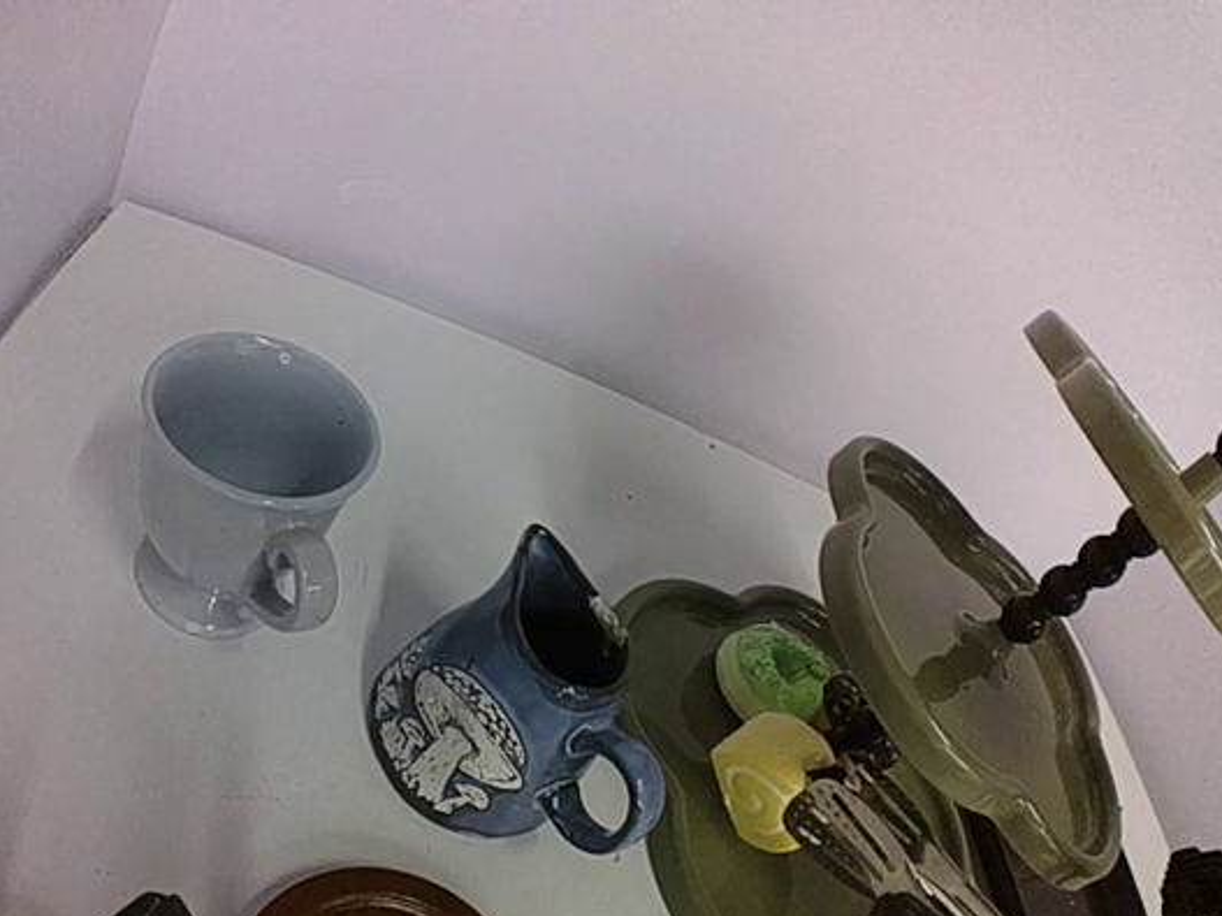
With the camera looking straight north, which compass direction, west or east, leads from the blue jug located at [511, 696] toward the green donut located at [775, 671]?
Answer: east
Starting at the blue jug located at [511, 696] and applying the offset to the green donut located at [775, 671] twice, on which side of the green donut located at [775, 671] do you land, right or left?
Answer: right
